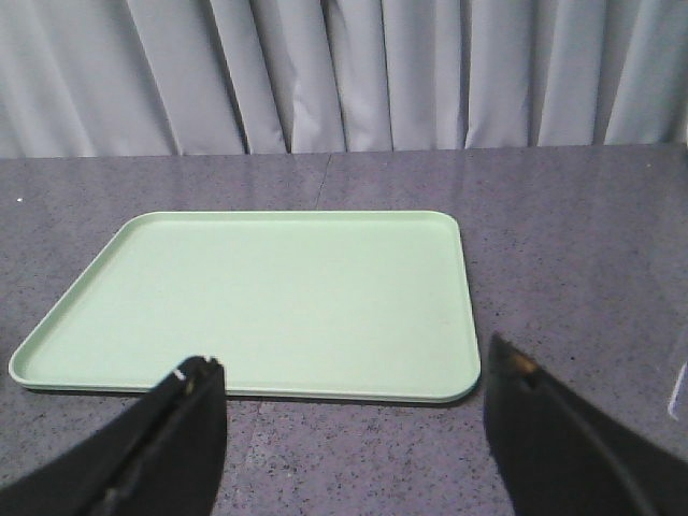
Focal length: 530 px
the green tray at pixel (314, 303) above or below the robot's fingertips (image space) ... above
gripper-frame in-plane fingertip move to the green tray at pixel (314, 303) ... left 0.029 metres / down 0.147 metres
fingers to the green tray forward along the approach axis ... 0.334 metres
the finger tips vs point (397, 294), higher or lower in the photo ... lower
